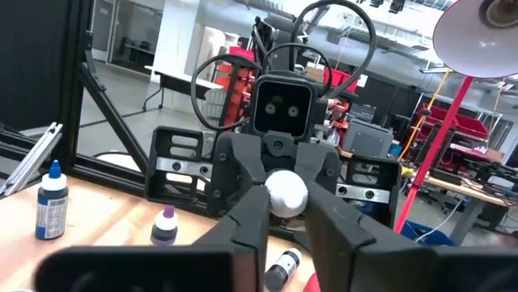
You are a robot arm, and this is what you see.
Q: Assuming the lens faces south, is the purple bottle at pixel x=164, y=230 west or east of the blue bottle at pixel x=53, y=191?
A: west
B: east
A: A
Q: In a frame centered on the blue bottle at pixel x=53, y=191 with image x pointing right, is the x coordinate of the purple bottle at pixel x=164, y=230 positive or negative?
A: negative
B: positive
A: B
